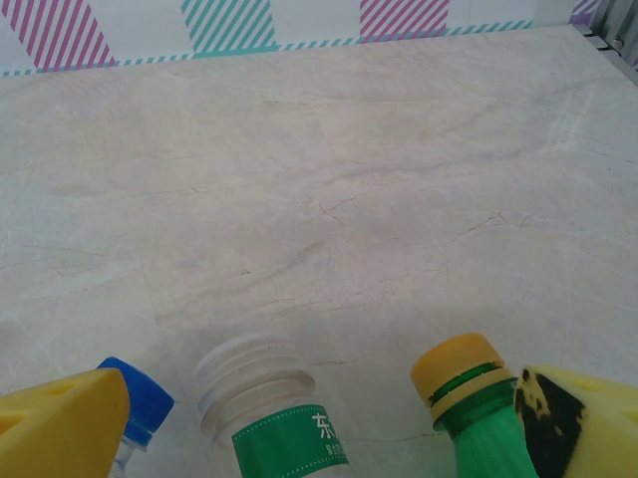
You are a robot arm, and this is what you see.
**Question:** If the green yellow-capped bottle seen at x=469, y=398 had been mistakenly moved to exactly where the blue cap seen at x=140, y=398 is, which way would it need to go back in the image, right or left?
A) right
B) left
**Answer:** A)

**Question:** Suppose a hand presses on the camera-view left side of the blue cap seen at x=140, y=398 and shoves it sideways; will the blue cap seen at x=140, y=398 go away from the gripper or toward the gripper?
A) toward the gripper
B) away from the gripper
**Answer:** A)

